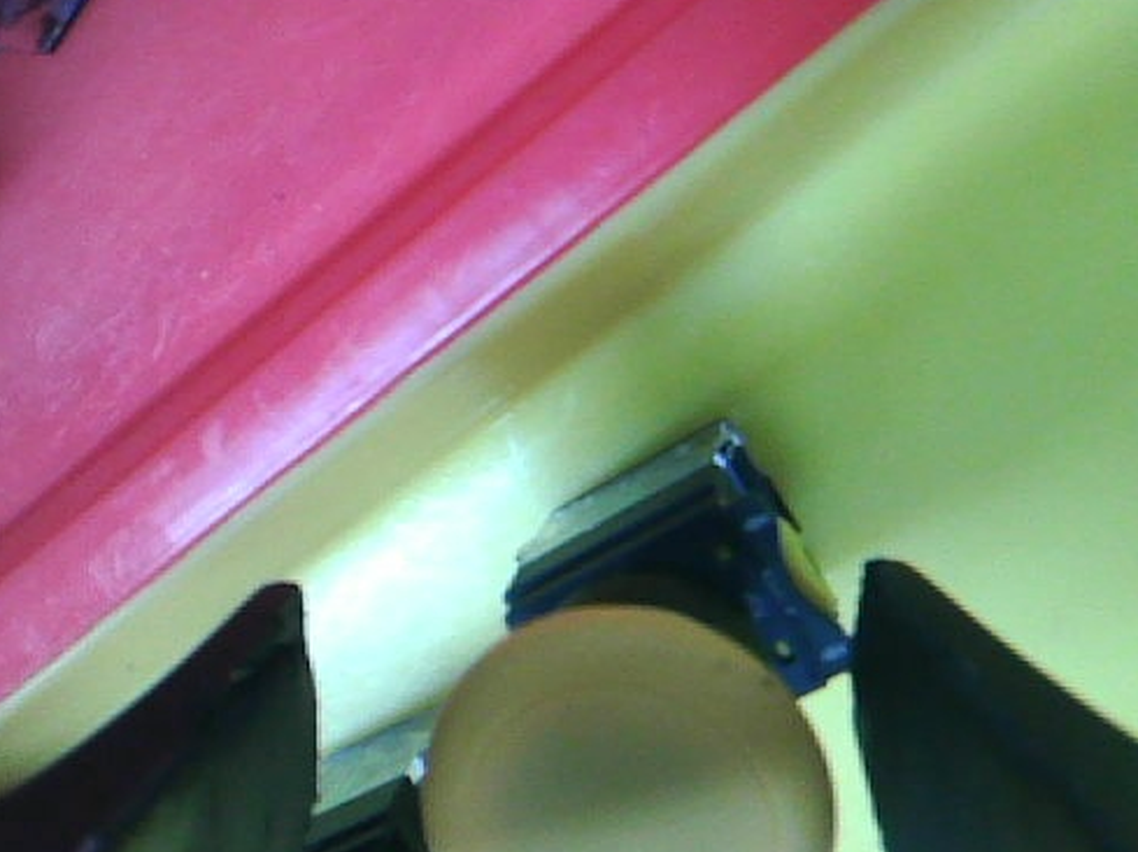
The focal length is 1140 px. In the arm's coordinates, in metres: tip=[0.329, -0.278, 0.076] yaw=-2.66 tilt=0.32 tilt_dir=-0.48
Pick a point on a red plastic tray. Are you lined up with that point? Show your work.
Red plastic tray: pixel (382, 54)
Going straight down, the gripper lands at: (596, 659)
Offset right in the picture ≈ -0.038 m
Offset up in the picture ≈ 0.070 m
Picture right, in the arm's axes = (cos(yaw), sin(yaw)) = (cos(-2.66), sin(-2.66)) = (-0.886, -0.463)
Picture up, in the arm's axes = (-sin(yaw), cos(yaw)) = (0.463, -0.886)
Move = offset right × picture right + offset up × picture up = -0.038 × (-0.886, -0.463) + 0.070 × (0.463, -0.886) = (0.066, -0.044) m
Target = tip + move = (0.329, -0.278) + (0.066, -0.044) = (0.395, -0.322) m
Distance to move = √(0.066² + (-0.044)²) = 0.079 m
Lined up (within 0.02 m)? 0.079 ≥ 0.02, so no
